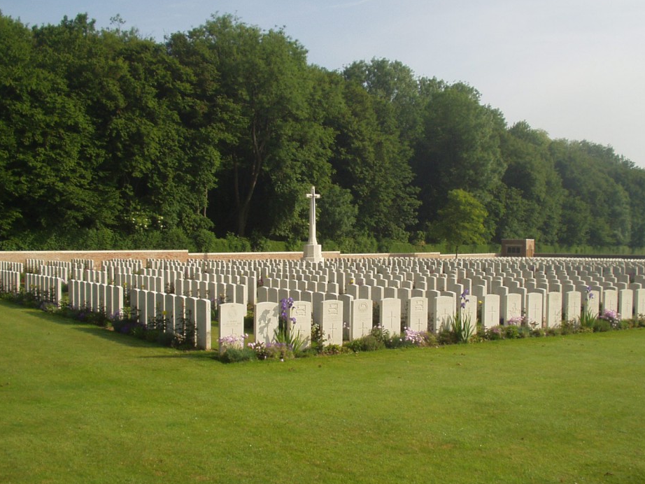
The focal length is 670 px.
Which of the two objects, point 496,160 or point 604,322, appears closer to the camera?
point 604,322

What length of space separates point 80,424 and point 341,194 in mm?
43572

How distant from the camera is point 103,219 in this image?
36.7 meters

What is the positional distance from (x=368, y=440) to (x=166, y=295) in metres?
5.86

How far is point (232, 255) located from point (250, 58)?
14.2 m

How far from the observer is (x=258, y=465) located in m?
4.60

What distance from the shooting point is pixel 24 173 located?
34611mm

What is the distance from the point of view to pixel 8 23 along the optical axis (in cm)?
3675

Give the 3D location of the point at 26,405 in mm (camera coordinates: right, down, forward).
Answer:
(-2680, 1478, 6051)

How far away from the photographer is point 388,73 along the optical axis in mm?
66139

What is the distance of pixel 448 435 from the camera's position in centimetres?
528

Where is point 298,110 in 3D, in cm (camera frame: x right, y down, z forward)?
(-162, -886, 4494)

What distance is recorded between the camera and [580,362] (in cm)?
851

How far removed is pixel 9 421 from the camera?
5526mm

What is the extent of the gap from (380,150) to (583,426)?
4935 cm

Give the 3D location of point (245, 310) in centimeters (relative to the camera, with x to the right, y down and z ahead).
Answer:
(-104, 92, 894)

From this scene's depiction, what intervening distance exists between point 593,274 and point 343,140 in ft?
116

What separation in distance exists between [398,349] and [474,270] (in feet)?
42.1

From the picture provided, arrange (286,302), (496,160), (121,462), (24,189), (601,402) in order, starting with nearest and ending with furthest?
(121,462)
(601,402)
(286,302)
(24,189)
(496,160)

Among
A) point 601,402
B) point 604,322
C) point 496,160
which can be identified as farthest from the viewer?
point 496,160

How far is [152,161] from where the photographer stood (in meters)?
39.6

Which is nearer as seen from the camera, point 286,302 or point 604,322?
point 286,302

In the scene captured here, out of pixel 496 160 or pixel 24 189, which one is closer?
pixel 24 189
